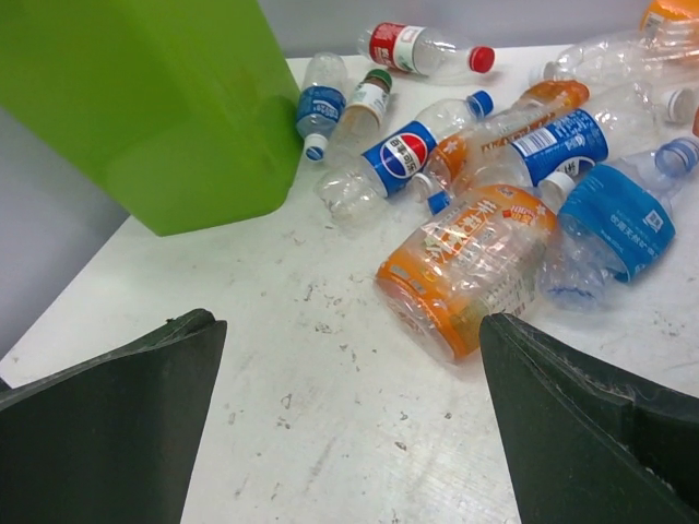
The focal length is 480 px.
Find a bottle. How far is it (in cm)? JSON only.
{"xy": [615, 215], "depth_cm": 37.7}
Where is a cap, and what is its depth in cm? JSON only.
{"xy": [483, 54], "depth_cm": 59.5}
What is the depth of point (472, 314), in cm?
35.9
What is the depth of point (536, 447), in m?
0.10
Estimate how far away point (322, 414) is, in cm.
42.2
